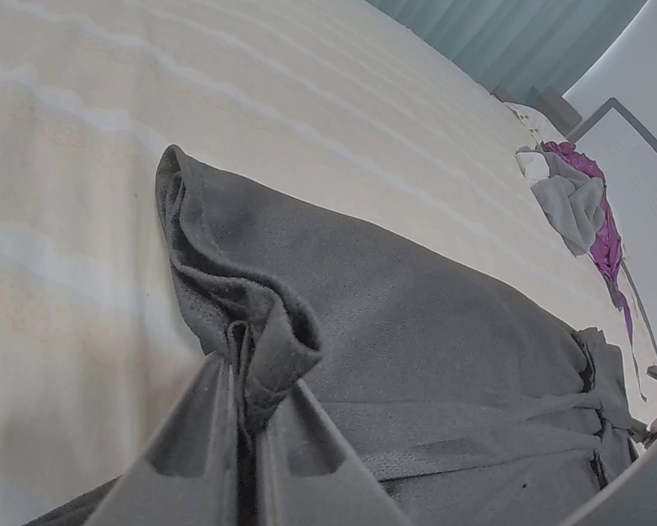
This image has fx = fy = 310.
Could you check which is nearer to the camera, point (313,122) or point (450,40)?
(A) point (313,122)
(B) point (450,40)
A

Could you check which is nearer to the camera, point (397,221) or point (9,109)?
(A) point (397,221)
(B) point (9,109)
B

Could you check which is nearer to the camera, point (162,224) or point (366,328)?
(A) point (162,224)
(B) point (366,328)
A

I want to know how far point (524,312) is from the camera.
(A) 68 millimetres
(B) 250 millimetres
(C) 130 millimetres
B

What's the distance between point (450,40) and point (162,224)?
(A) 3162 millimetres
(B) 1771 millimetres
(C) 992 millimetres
B

